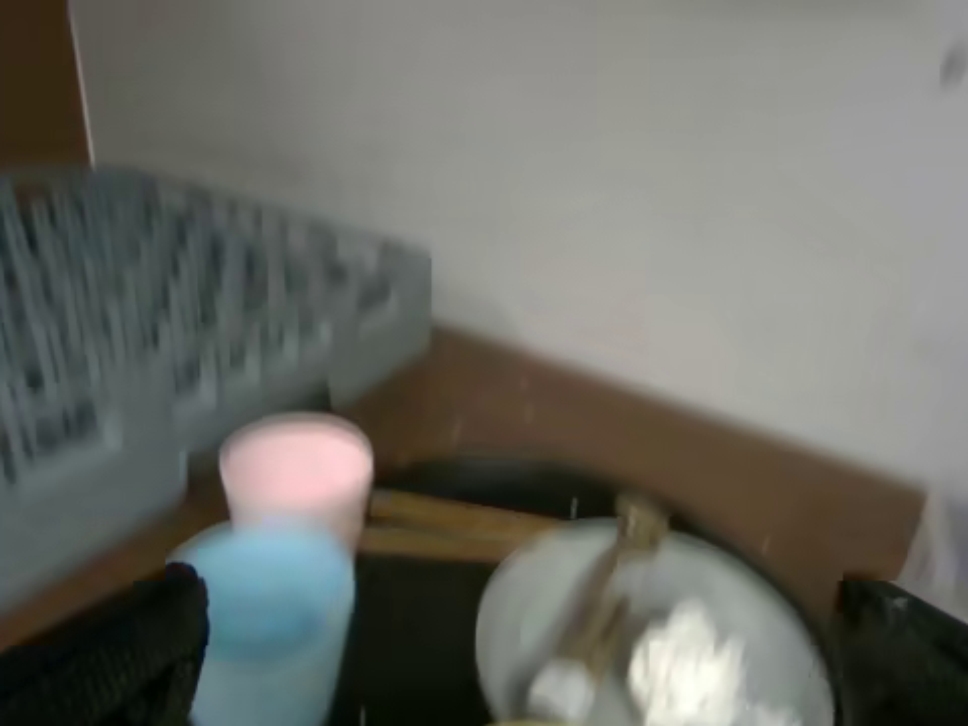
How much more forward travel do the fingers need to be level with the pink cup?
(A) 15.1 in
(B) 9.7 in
(B) 9.7 in

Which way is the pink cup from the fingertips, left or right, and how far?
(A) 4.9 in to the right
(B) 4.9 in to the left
(B) 4.9 in to the left

